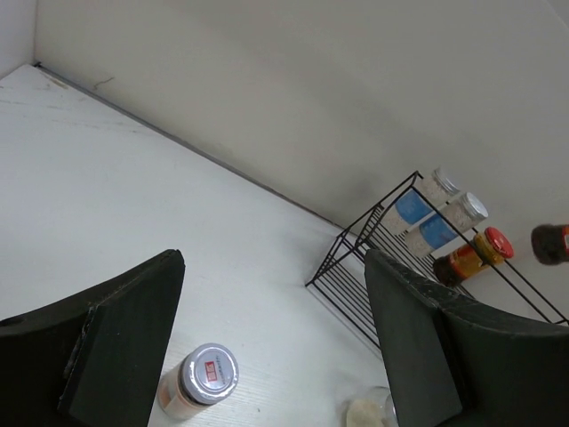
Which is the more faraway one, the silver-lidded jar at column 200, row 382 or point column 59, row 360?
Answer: silver-lidded jar at column 200, row 382
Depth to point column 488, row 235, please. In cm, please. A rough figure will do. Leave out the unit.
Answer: 62
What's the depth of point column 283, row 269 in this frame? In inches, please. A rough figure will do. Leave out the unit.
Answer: 26
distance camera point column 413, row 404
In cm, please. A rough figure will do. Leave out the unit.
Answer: 10
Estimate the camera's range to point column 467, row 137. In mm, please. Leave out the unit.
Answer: 704
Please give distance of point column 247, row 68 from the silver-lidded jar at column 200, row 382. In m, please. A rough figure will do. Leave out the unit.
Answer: 0.50
